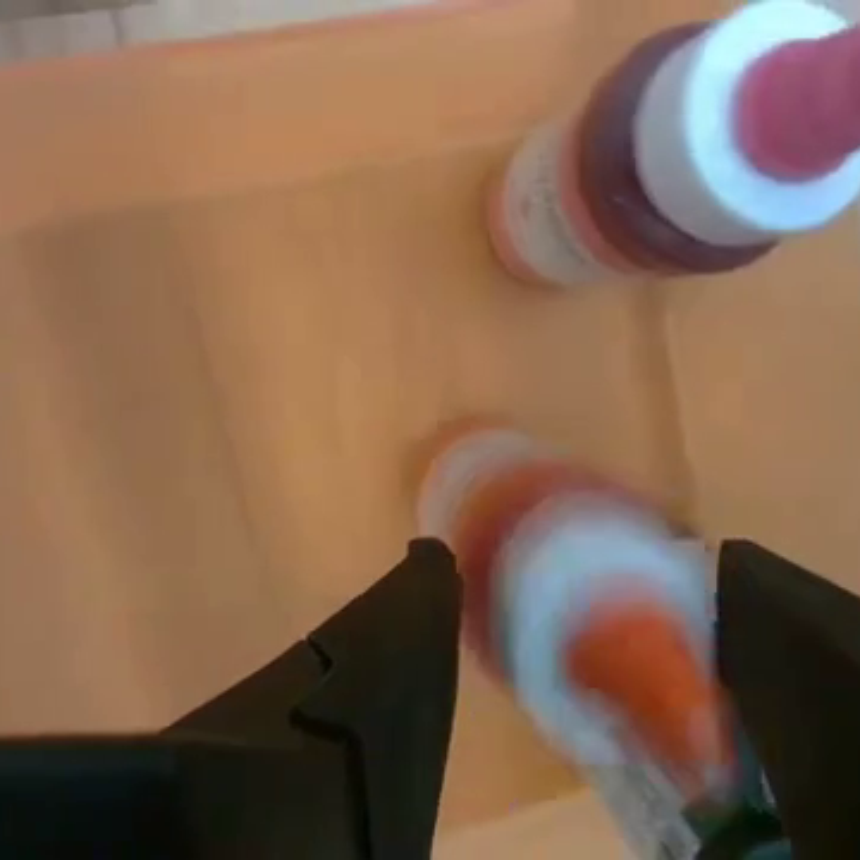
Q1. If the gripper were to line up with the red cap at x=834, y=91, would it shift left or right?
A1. Right

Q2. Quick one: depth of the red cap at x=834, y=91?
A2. 3.1 in

